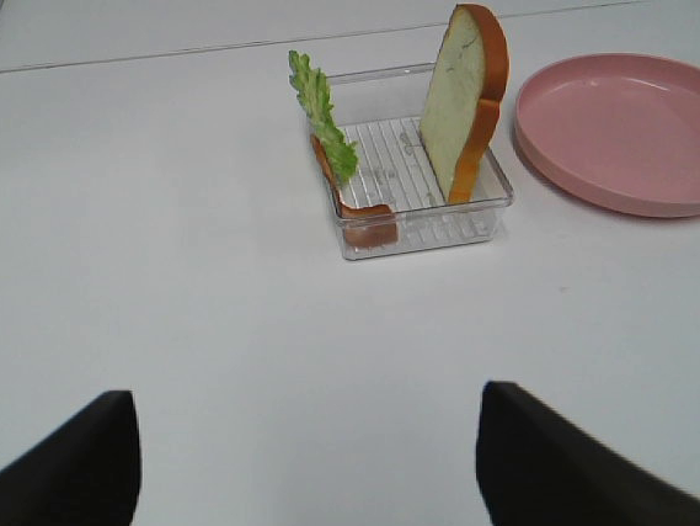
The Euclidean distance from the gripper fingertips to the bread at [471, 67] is 15.4 inches.
